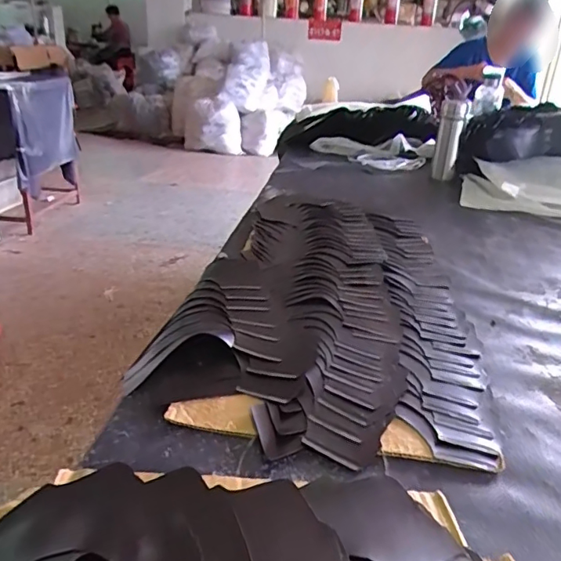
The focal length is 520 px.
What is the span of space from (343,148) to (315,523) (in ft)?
4.17

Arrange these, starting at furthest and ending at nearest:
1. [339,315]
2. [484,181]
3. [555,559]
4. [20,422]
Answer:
[20,422] → [484,181] → [339,315] → [555,559]

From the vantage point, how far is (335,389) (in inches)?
19.06

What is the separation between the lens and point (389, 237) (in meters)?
0.86

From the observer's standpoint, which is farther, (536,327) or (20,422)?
(20,422)

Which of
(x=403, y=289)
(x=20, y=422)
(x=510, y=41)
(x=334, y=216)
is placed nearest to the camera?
(x=403, y=289)

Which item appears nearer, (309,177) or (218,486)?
(218,486)

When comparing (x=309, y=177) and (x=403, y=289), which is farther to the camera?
(x=309, y=177)

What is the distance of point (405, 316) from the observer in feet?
2.05

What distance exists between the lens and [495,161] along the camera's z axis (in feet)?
4.01

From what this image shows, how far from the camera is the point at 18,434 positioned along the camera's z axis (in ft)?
4.65

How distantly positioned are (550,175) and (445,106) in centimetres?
28.9

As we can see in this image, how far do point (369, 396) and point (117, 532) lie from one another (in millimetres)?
246

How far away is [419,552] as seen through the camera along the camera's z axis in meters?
0.32

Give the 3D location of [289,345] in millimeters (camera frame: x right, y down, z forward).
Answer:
(9, 68, 539)

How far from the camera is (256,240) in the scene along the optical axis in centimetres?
80.3

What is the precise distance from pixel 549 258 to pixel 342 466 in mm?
626

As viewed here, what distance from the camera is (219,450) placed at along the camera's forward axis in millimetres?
410

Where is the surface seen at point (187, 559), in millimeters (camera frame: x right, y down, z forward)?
(-54, 162, 302)

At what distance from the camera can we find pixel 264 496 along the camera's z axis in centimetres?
35.7

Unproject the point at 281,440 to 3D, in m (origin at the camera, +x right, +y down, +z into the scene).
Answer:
(0.001, 0.130, 0.421)

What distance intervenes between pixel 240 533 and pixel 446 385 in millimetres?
266

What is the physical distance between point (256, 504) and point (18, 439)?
1.28 meters
